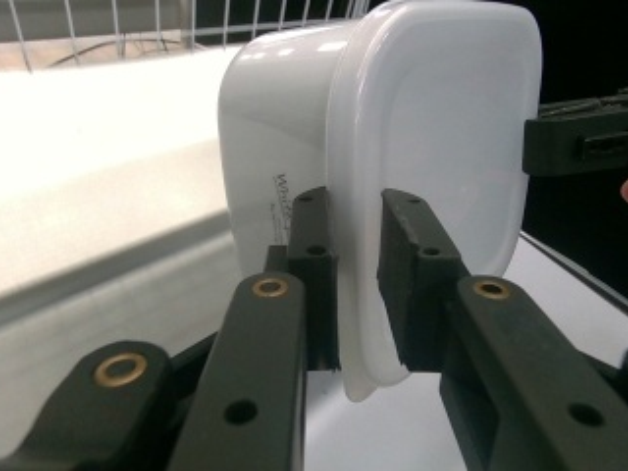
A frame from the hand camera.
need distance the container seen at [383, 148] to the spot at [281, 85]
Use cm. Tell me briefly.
I get 5.4 centimeters.
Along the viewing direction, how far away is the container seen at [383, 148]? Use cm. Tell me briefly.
Close to 13.0 centimeters.
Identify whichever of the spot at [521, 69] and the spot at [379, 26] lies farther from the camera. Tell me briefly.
The spot at [521, 69].
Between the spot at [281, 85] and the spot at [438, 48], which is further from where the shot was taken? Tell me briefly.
Farther: the spot at [281, 85]
